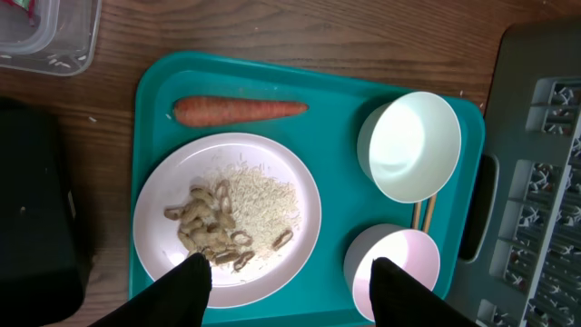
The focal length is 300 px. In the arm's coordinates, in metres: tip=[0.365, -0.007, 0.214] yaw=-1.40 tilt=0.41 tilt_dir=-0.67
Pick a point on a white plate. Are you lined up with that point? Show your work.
White plate: pixel (219, 150)
Going straight down, the gripper lands at: (224, 160)
Offset right in the image ≈ -0.004 m
Offset up in the image ≈ 0.010 m
Image right, in the arm's axes = (cos(yaw), sin(yaw)) = (cos(-1.40), sin(-1.40)) = (0.170, -0.985)
Image up, in the arm's axes = (-sin(yaw), cos(yaw)) = (0.985, 0.170)
Move = offset right × image right + offset up × image up = -0.004 × (0.170, -0.985) + 0.010 × (0.985, 0.170) = (0.009, 0.006) m
Target = tip + move = (0.365, -0.007) + (0.009, 0.006) = (0.374, -0.001) m
Distance to move = √(0.009² + 0.006²) = 0.011 m
Lined up (within 0.02 m)? 0.011 < 0.02, so yes
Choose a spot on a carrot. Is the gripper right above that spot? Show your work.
Carrot: pixel (201, 112)
Going straight down, the gripper lands at: (224, 160)
Offset right in the image ≈ -0.020 m
Offset up in the image ≈ 0.046 m
Image right, in the arm's axes = (cos(yaw), sin(yaw)) = (cos(-1.40), sin(-1.40)) = (0.170, -0.985)
Image up, in the arm's axes = (-sin(yaw), cos(yaw)) = (0.985, 0.170)
Move = offset right × image right + offset up × image up = -0.020 × (0.170, -0.985) + 0.046 × (0.985, 0.170) = (0.042, 0.028) m
Target = tip + move = (0.365, -0.007) + (0.042, 0.028) = (0.407, 0.021) m
Distance to move = √(0.042² + 0.028²) = 0.050 m
Lined up (within 0.02 m)? 0.050 ≥ 0.02, so no
